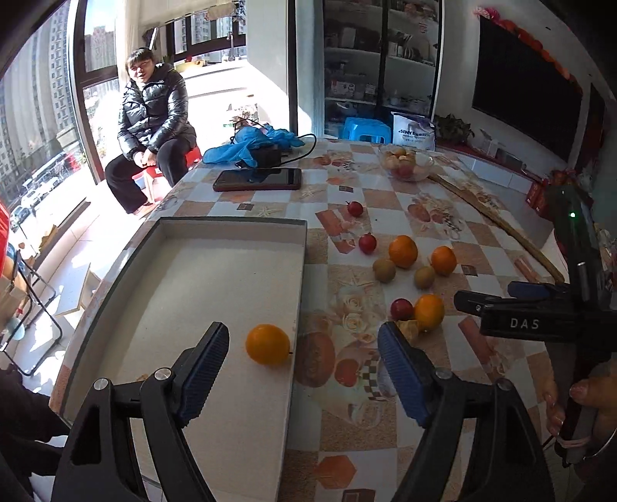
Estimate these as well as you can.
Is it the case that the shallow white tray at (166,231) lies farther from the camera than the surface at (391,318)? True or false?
true

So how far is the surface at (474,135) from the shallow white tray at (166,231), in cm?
I get 251.1 centimetres.

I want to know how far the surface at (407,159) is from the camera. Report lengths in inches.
I'd say 16.1 inches.

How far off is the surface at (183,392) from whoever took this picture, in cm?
About 6.3 centimetres.

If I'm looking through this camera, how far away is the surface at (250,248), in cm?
The camera is 28.8 centimetres from the surface at (250,248).

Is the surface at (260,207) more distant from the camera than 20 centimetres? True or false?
true

